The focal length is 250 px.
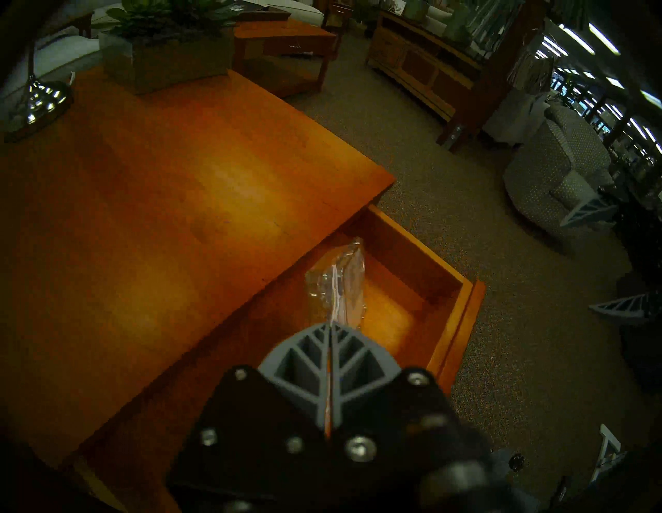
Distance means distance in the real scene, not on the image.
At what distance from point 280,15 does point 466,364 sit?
91.73 inches

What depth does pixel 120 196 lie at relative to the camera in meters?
0.23

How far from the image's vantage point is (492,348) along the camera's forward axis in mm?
1032

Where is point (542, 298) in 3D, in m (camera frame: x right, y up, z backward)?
(1.264, -0.244, -1.331)

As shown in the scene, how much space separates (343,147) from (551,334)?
156.3 cm

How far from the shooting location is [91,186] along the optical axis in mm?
223

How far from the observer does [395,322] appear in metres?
0.37

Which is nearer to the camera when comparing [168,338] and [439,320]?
[168,338]

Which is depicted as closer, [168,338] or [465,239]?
[168,338]

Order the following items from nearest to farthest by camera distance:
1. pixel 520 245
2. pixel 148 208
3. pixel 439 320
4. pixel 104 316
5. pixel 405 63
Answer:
pixel 104 316, pixel 148 208, pixel 439 320, pixel 520 245, pixel 405 63

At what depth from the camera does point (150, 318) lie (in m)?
0.18

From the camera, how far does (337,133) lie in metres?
1.64

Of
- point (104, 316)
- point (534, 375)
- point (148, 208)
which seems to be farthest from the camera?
point (534, 375)

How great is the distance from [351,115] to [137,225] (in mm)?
1964

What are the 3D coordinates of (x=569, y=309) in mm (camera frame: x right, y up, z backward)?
(1550, -333, -1374)

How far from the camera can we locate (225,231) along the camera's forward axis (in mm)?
246

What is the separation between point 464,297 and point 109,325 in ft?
1.28

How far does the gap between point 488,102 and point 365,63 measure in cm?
174.6

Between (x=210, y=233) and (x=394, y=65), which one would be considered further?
(x=394, y=65)

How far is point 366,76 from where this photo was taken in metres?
2.53

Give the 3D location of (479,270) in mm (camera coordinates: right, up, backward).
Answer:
(797, -69, -1289)

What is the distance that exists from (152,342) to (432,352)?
0.27 meters

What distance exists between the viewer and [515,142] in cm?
240.0
